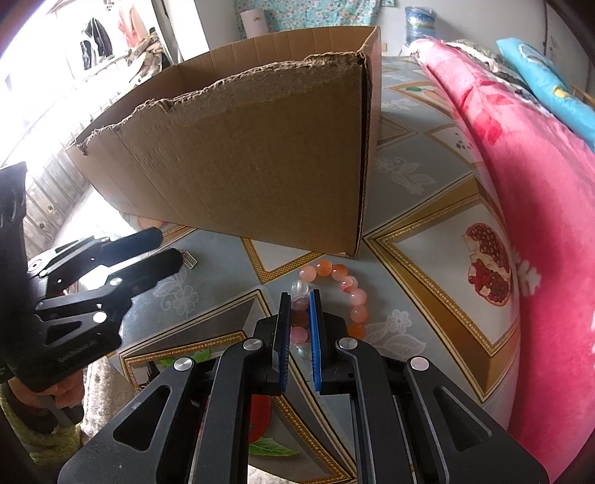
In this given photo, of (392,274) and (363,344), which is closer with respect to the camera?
(363,344)

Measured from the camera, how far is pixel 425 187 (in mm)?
161

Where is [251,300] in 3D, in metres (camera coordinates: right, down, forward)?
(-0.033, 0.034, 0.135)

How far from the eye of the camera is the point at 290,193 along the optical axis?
103mm

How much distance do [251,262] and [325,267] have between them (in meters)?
0.050

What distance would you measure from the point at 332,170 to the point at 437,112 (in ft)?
0.844

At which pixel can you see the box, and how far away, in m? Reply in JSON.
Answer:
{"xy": [260, 164], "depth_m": 0.091}

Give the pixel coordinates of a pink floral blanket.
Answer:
(528,209)

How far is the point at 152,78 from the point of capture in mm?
203

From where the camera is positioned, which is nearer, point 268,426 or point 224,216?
point 268,426

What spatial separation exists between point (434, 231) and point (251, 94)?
0.451ft

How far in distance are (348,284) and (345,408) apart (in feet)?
0.225

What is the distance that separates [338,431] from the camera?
8.6 centimetres

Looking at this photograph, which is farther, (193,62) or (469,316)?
(193,62)

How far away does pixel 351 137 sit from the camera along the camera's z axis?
2.72 inches

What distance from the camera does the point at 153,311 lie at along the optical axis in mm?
139

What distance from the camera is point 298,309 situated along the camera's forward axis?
0.122 meters

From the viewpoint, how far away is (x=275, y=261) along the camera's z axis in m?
0.147

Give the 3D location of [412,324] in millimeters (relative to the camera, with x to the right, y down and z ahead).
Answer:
(60, 44, 111)
